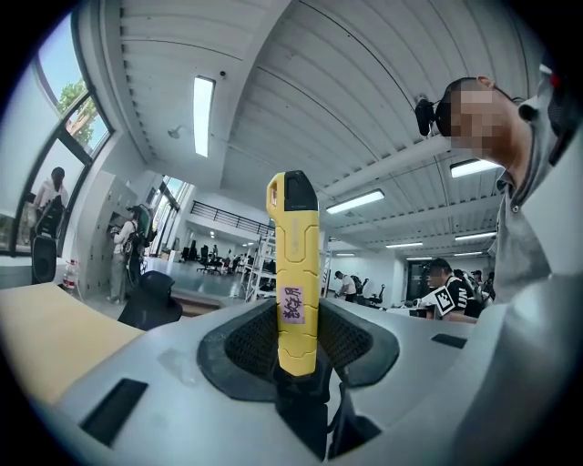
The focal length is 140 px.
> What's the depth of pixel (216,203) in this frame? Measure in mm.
Around 4563 mm
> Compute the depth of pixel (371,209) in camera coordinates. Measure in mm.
Around 3076 mm
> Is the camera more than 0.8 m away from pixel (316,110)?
Yes
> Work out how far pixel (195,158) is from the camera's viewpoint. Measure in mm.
Around 2268 mm
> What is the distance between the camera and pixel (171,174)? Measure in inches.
Around 98.2 in
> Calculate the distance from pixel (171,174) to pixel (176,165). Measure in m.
Around 0.242 m
